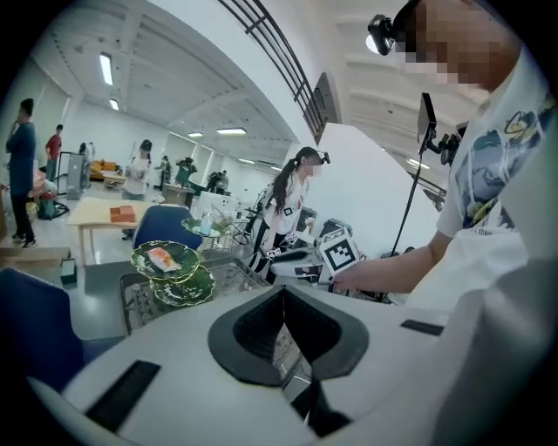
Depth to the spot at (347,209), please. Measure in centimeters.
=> The spot at (347,209) sits about 303 centimeters away.
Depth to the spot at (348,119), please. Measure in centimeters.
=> The spot at (348,119) sits about 456 centimeters away.
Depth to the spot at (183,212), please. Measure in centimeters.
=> The spot at (183,212) sits about 77 centimeters away.
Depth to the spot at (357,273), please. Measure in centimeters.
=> The spot at (357,273) sits about 26 centimeters away.
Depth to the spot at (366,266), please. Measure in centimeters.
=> The spot at (366,266) sits about 26 centimeters away.
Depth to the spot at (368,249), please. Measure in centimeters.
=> The spot at (368,249) sits about 276 centimeters away.
